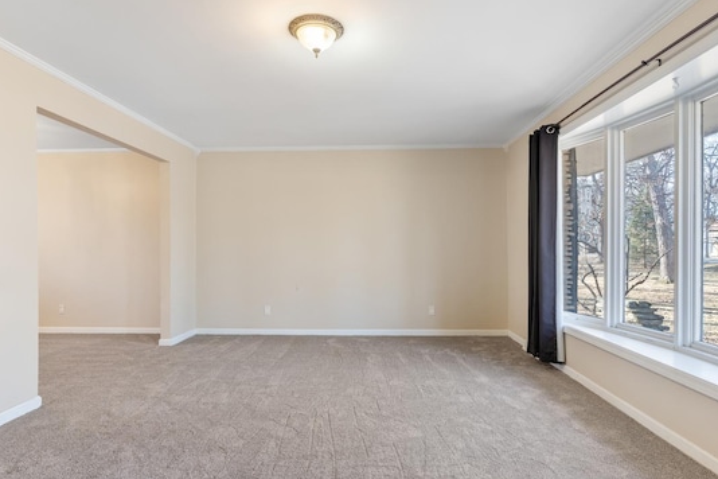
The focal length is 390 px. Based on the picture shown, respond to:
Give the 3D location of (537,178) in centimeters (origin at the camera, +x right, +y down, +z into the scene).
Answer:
(177, -60, 388)

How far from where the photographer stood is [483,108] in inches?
154

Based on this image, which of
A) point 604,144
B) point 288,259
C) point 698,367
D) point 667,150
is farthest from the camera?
point 288,259

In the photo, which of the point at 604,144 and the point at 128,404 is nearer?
the point at 128,404

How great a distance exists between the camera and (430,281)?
525 cm

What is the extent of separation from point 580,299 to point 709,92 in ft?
6.46

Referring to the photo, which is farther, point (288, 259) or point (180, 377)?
point (288, 259)

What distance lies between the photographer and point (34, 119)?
2862mm

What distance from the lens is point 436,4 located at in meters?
2.24

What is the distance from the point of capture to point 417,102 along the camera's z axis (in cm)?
375

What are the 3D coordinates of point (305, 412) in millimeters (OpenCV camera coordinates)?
(-382, 1245, 2756)

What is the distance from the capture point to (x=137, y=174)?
5388 millimetres

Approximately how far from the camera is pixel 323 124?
441 cm

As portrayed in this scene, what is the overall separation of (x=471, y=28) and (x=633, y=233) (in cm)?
208

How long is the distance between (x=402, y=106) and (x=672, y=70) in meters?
2.13

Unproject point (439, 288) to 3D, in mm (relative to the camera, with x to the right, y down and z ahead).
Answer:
(1085, 670, 5242)

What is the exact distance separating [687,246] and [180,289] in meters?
5.10

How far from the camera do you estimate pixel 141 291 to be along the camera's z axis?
535 cm

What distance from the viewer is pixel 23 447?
88.7 inches

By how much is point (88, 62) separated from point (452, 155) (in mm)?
4050

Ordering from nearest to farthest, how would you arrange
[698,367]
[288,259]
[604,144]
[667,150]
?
[698,367]
[667,150]
[604,144]
[288,259]

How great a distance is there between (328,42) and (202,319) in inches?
165
